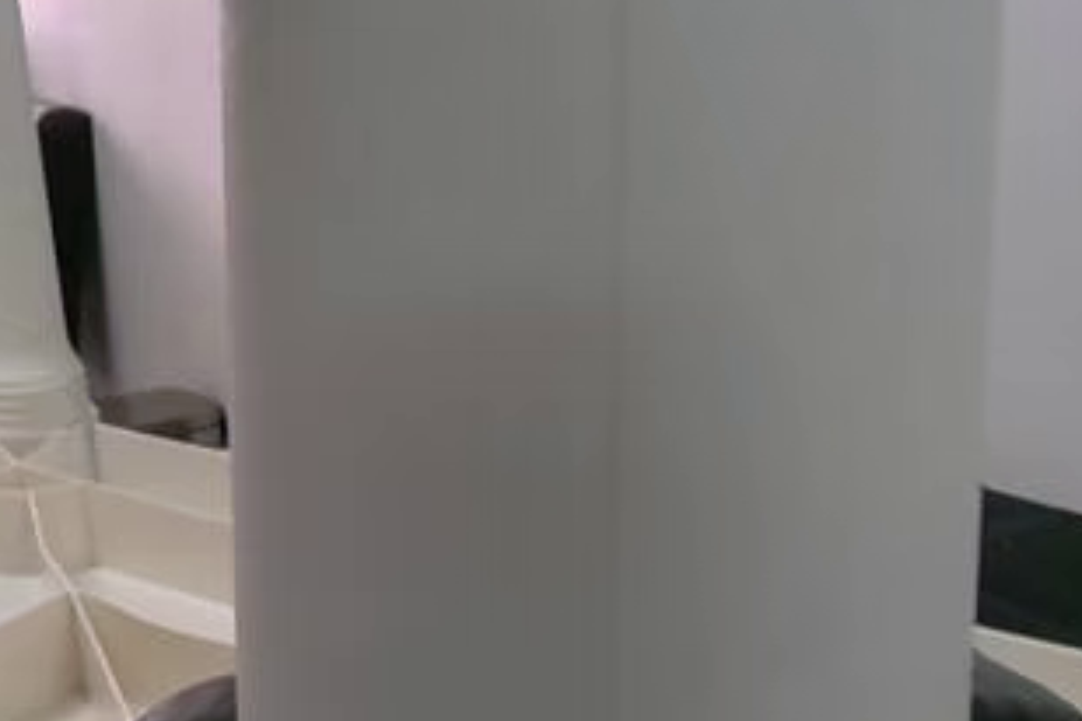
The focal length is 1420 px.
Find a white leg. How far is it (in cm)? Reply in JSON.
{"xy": [614, 40], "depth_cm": 5.5}
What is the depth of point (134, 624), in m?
0.421
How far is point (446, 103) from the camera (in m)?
0.057
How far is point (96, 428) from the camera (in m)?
0.549
